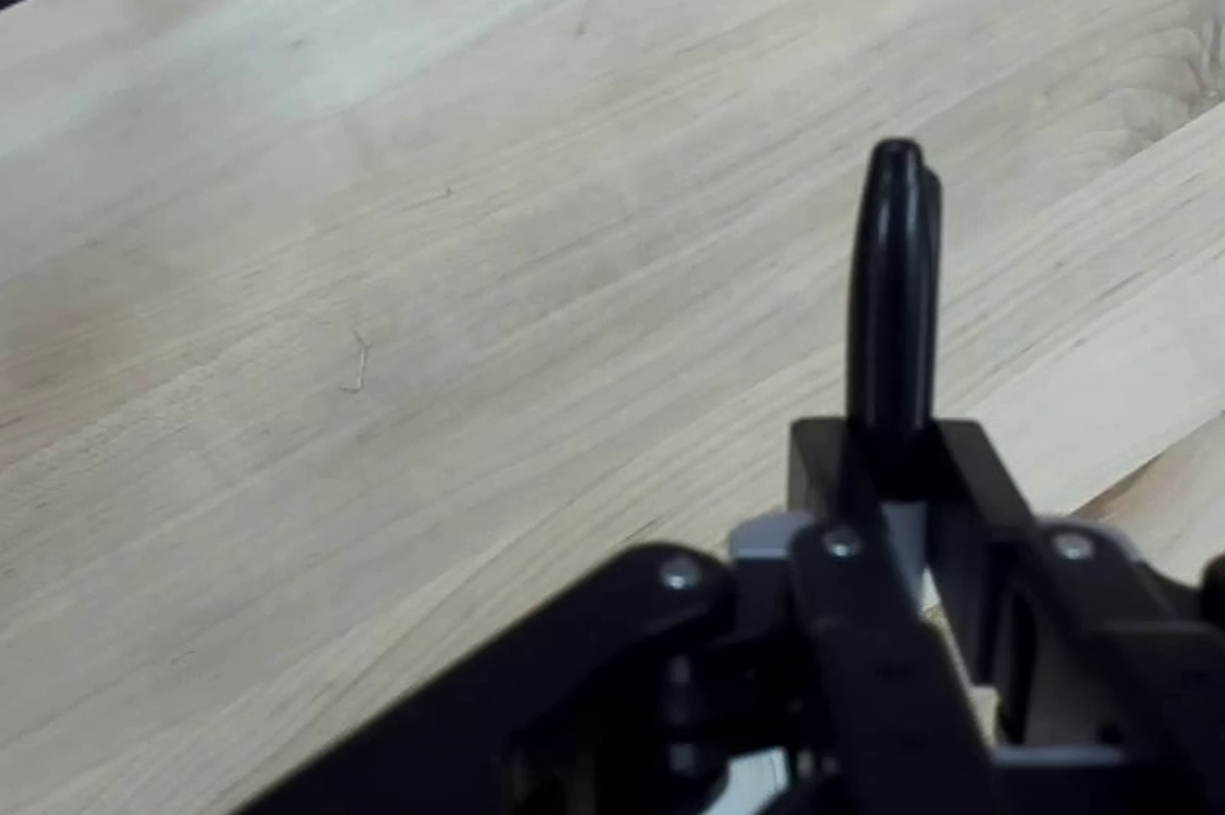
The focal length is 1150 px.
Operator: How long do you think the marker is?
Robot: 1.7 inches
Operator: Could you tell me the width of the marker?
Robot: 0.5 inches
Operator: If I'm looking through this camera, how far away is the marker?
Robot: 6.3 inches
